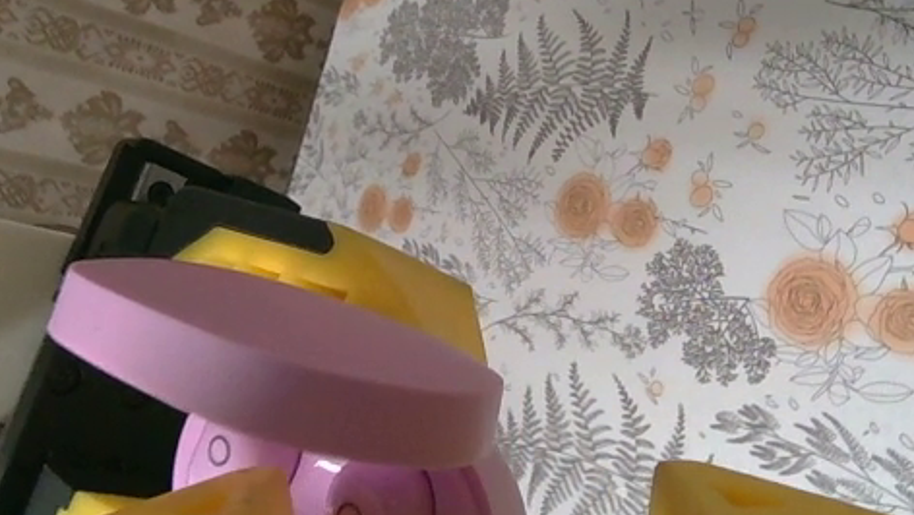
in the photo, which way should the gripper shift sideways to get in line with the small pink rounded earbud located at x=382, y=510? left
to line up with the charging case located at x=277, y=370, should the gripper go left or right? left
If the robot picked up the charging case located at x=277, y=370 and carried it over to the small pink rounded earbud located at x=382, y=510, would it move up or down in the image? down
